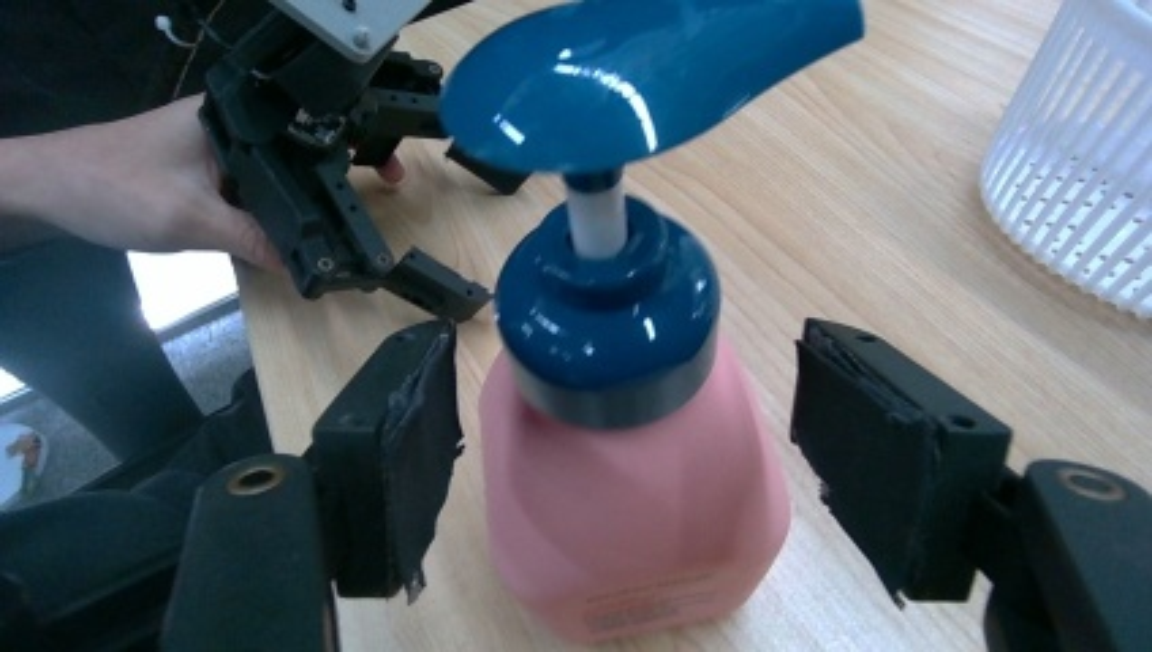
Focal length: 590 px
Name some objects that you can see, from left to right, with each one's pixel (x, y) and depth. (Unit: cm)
pink soap dispenser bottle: [634, 482]; 11.1 cm
white plastic basket: [1066, 172]; 21.5 cm

